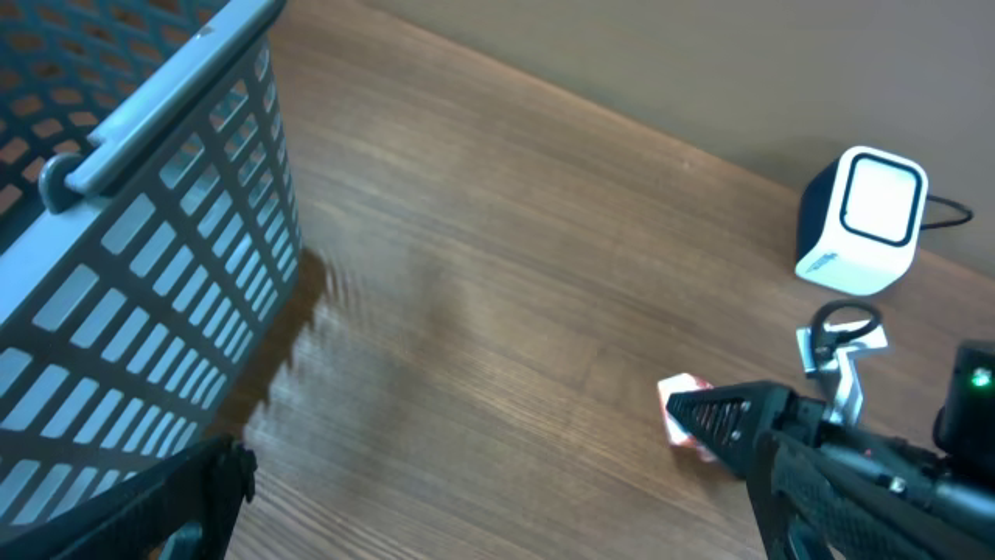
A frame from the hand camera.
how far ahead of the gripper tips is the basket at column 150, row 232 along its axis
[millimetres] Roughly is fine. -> ~135 mm.
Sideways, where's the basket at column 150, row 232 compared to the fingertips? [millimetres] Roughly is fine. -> 152 mm left.
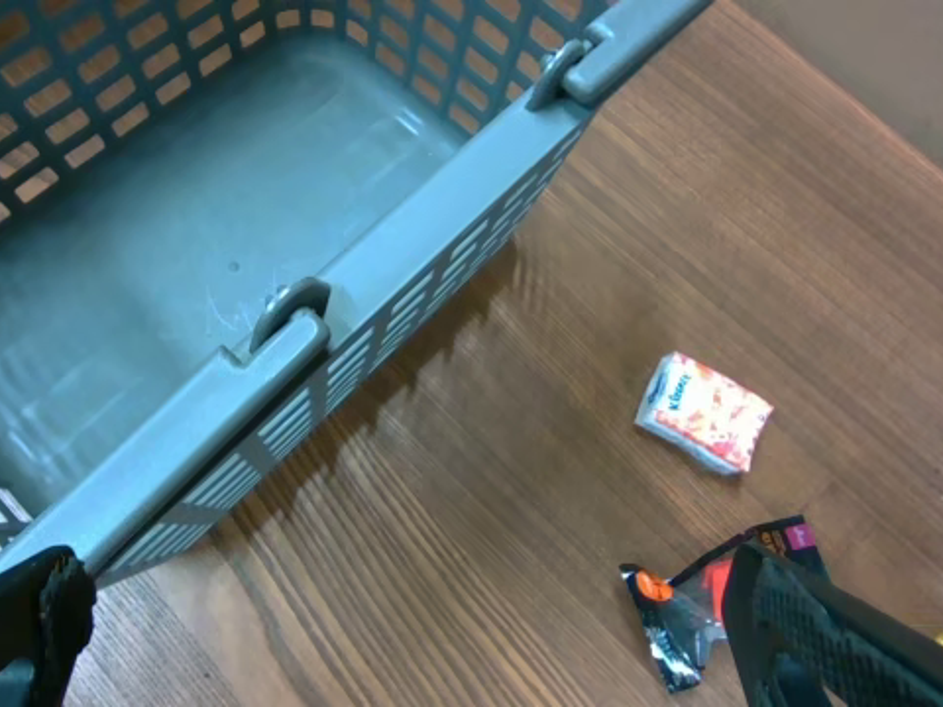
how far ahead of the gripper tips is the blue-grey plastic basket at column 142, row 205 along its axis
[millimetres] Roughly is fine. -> ~347 mm.
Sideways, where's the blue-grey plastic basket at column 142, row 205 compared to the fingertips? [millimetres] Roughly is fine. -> 175 mm left.
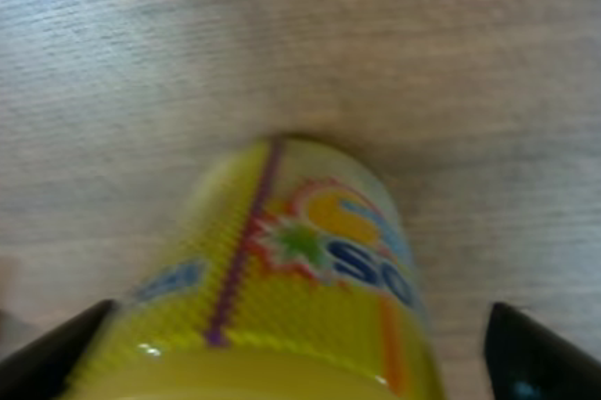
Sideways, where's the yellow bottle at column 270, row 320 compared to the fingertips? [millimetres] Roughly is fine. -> 4 mm left.
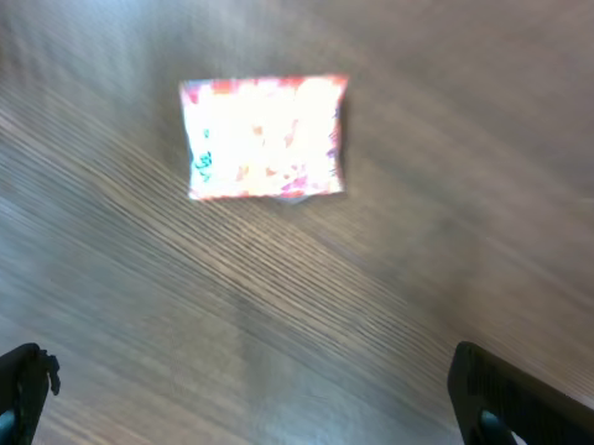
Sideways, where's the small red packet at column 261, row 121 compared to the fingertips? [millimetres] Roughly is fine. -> 7 mm right.
